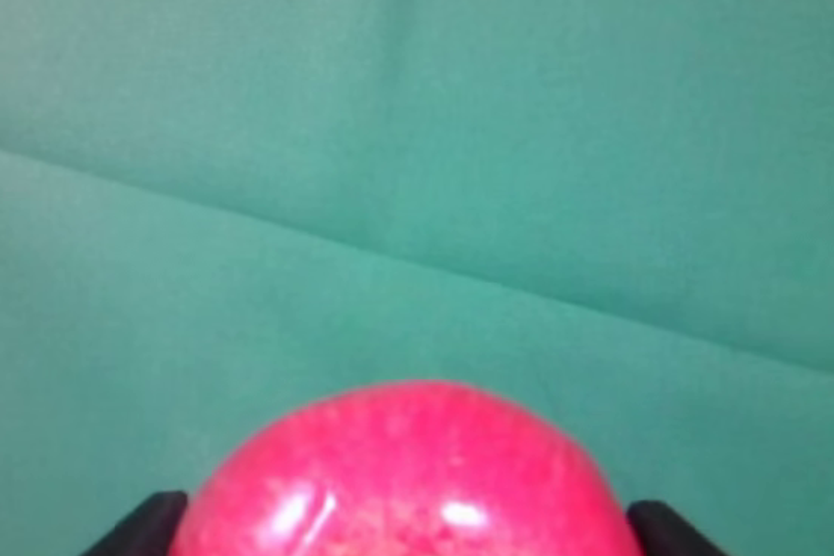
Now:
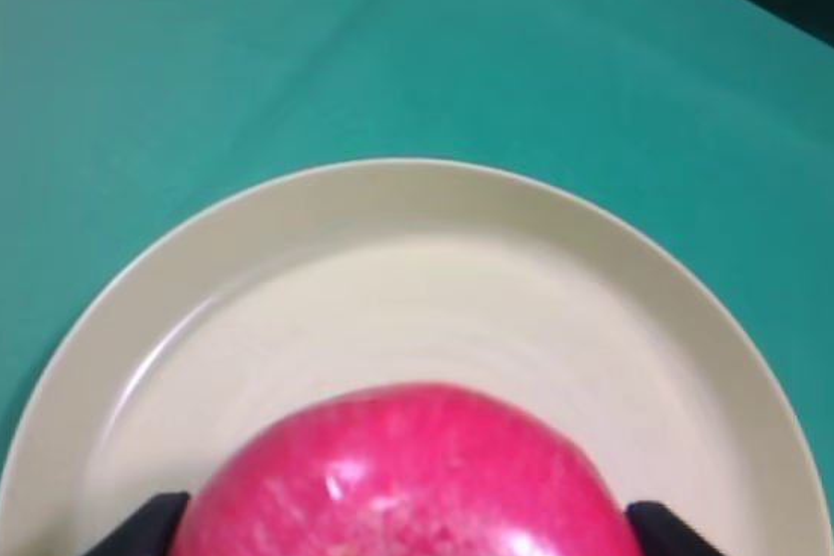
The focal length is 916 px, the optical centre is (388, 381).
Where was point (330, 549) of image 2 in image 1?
moved
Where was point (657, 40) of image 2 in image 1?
out of view
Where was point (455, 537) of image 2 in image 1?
moved
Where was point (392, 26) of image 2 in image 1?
out of view
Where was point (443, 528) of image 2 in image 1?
moved
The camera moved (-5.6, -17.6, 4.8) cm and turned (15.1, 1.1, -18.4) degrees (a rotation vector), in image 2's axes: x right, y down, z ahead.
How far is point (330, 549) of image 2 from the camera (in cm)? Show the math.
Same point in image 1: it moved, so can't triangulate
Depth by eye ≈ 9.2 cm
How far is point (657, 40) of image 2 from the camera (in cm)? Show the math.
Same point in image 1: out of view, so can't triangulate
Depth by eye ≈ 27.5 cm
